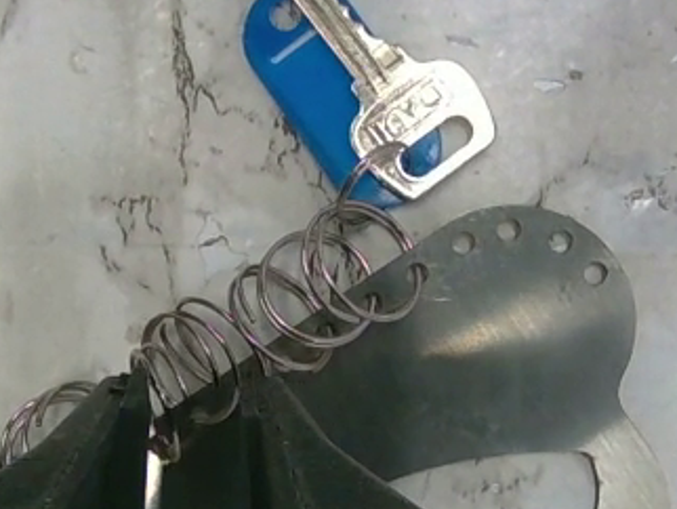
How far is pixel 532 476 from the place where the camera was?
0.525 ft

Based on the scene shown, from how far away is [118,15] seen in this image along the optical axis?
0.539ft

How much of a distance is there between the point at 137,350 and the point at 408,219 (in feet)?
0.195

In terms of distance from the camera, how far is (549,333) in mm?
160

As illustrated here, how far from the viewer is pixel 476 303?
16.0 centimetres

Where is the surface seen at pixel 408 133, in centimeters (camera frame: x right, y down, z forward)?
(1.3, -2.3, 15.9)

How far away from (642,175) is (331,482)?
3.80 inches

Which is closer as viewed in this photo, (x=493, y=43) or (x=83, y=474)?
(x=83, y=474)

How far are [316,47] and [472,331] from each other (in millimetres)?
62

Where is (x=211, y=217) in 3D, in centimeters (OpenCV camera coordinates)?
(-2.5, -0.7, 16.3)

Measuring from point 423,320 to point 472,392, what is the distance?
0.016 m

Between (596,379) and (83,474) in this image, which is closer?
(83,474)

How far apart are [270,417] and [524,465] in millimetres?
61

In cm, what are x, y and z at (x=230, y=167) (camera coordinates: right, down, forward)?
(-2.2, -1.7, 16.3)

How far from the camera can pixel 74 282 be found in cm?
16.4

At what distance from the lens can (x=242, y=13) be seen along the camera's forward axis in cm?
16.3

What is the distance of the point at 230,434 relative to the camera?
160 millimetres

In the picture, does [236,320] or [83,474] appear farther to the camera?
[236,320]

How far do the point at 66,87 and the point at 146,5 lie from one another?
0.076ft

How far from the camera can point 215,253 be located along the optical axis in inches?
6.41

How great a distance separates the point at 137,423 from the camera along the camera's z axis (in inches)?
5.80
